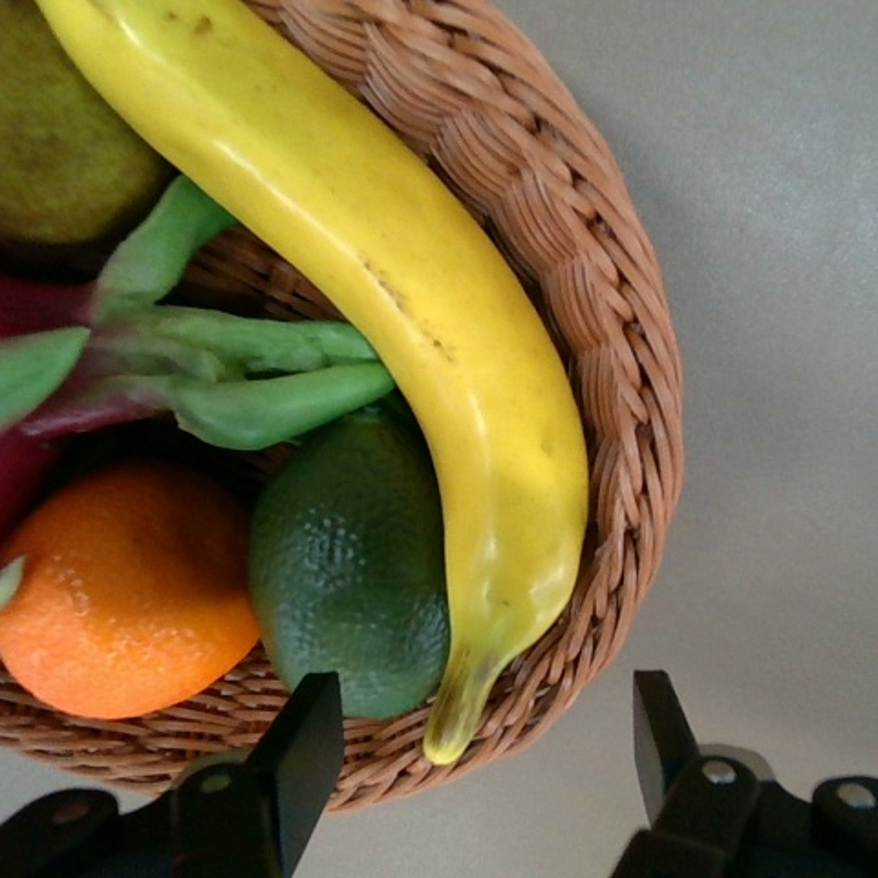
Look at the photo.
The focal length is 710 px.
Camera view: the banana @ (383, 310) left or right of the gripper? left
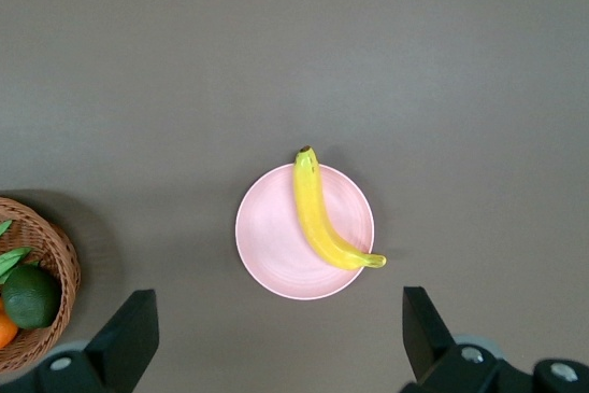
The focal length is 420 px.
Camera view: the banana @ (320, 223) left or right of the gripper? right
